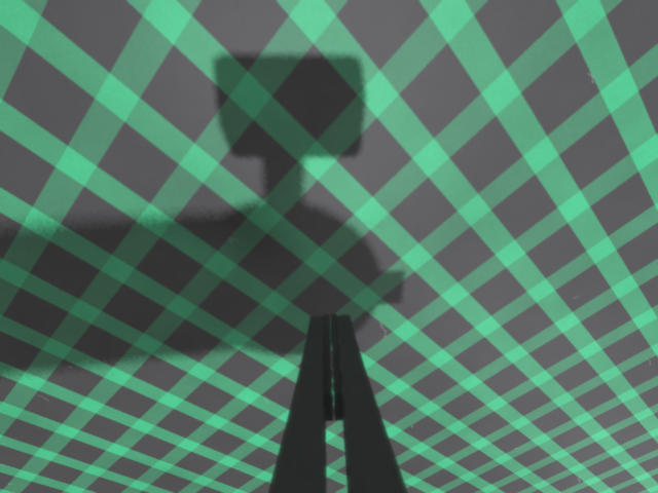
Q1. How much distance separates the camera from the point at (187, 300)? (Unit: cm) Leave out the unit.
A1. 13.2

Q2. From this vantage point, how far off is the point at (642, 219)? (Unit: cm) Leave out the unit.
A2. 12.7

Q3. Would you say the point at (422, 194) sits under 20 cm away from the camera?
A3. Yes

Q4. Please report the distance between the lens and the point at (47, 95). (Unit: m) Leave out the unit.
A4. 0.093

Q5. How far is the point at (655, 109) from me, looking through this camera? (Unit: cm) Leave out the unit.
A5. 10.6

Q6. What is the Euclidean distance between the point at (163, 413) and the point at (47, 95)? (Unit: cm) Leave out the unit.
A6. 16.3

